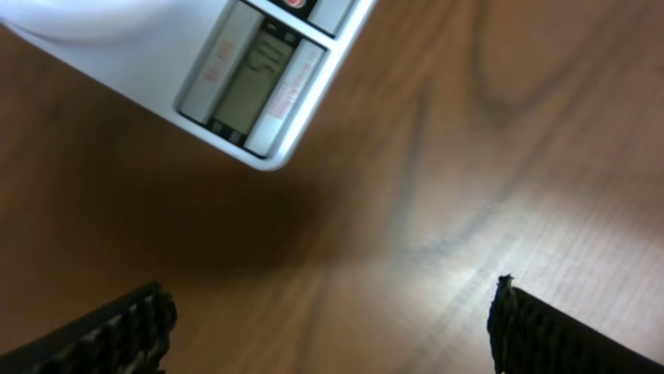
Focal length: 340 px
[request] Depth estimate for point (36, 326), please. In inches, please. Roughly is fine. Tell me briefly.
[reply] Its depth is about 8 inches.
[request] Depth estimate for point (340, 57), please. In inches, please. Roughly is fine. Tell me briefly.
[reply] Its depth is about 7 inches.
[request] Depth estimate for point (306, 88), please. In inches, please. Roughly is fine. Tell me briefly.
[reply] Its depth is about 7 inches.
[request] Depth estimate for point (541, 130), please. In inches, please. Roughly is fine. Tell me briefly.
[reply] Its depth is about 7 inches.
